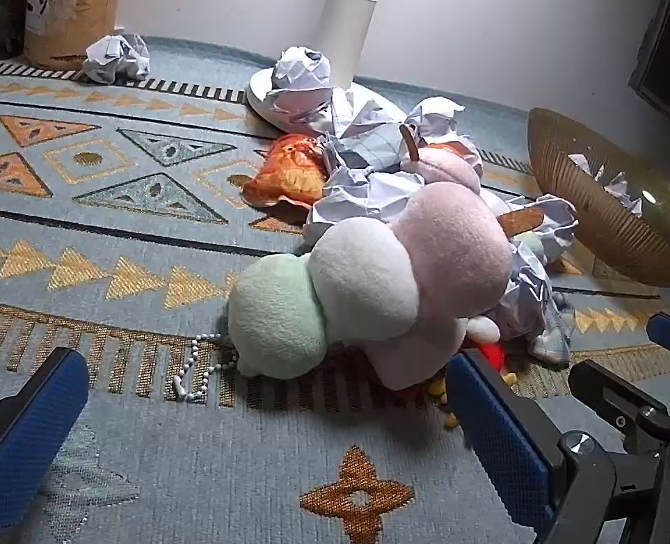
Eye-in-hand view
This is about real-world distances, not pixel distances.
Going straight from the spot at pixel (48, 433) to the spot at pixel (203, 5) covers 17.1 inches.
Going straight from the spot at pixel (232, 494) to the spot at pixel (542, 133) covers 14.7 inches.
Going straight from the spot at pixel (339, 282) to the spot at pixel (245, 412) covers 2.4 inches.
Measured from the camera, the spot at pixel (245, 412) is 6.1 inches away.
